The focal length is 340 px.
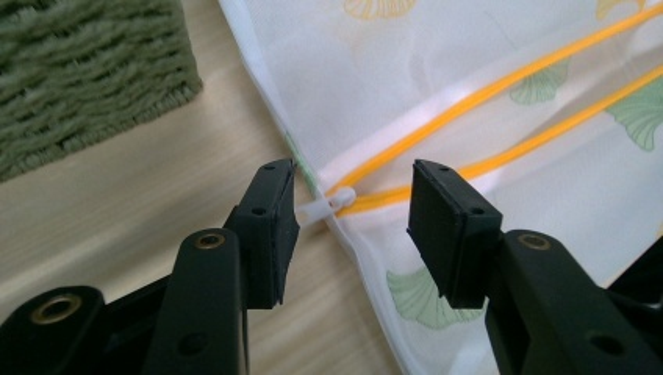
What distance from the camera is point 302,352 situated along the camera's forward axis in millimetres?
140

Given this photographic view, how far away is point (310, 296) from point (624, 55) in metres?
0.237

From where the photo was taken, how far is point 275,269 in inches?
3.31

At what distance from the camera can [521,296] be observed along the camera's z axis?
0.211 ft

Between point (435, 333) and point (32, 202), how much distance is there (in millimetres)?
175

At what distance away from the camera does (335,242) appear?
0.151 metres

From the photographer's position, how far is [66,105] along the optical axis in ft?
0.374

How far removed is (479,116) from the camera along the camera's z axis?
0.583 feet

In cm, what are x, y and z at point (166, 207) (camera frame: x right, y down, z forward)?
(-6.9, 0.8, 14.1)

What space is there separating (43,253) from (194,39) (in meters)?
0.110

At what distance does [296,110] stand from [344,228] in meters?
0.059

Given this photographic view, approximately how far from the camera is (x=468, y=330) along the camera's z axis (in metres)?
0.153

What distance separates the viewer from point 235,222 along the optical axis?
3.11 inches

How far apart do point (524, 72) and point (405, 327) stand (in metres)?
0.152

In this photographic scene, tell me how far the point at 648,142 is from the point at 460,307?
199 mm

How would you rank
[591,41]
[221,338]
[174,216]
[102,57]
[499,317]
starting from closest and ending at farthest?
[221,338], [499,317], [102,57], [174,216], [591,41]

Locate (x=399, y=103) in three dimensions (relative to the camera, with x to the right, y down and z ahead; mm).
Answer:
(34, -42, 169)

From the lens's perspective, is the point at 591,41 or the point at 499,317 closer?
the point at 499,317

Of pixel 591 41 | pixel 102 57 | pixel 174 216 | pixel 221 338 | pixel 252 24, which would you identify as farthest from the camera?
pixel 591 41

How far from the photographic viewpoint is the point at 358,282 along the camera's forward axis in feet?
0.491

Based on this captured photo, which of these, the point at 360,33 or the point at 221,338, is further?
the point at 360,33

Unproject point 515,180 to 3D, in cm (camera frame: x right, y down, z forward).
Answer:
(9.5, -0.4, 17.5)

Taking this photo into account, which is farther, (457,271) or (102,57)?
(102,57)
